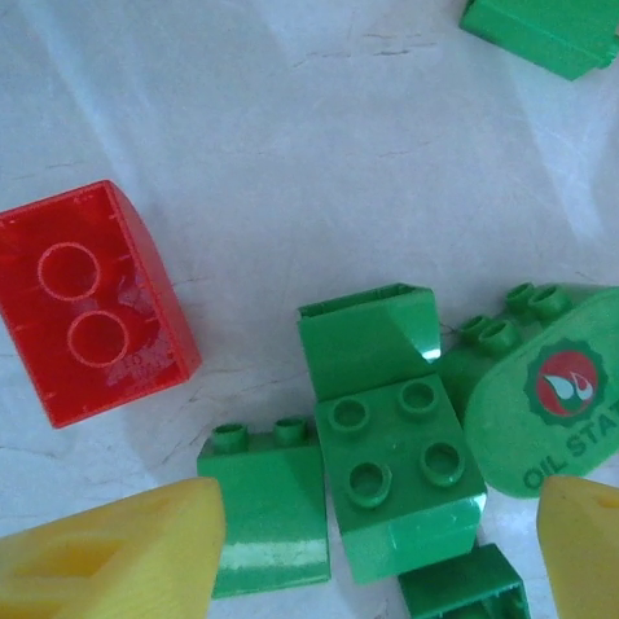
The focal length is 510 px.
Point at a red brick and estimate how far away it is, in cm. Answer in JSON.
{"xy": [83, 302], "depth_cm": 11.4}
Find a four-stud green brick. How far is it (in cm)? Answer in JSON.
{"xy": [396, 473], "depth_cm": 10.8}
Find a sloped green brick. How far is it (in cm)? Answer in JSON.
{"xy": [270, 497], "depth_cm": 13.0}
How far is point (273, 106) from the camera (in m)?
0.14
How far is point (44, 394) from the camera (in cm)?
11.1
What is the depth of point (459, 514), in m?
0.11
